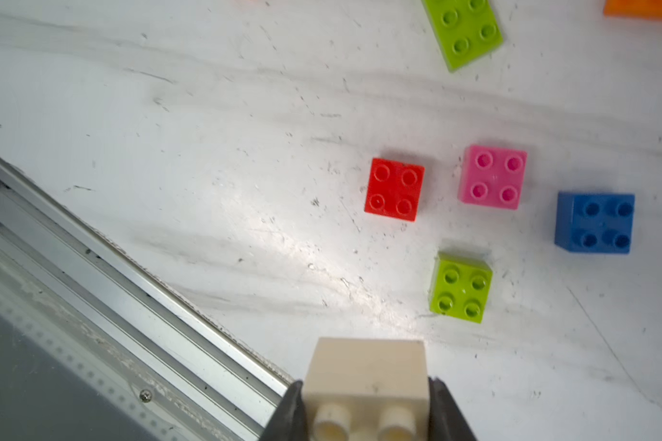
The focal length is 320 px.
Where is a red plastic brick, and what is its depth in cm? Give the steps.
Position in the image: (394, 185)
Edges: (389, 216), (398, 163)
Size in pixels = sqrt((398 - 389)^2 + (216 - 163)^2) = 54 px
Real size: about 3.1 cm
Distance = focal length * real size / size in pixels = 320 * 3.1 / 54 = 18.4 cm
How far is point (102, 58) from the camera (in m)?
0.229
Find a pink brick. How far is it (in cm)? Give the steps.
Position in the image: (493, 167)
Edges: (462, 172), (523, 181)
Size in pixels = sqrt((523 - 462)^2 + (181 - 172)^2) = 62 px
Real size: about 3.4 cm
Distance = focal length * real size / size in pixels = 320 * 3.4 / 62 = 17.5 cm
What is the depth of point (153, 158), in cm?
23.2
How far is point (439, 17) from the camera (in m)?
0.189
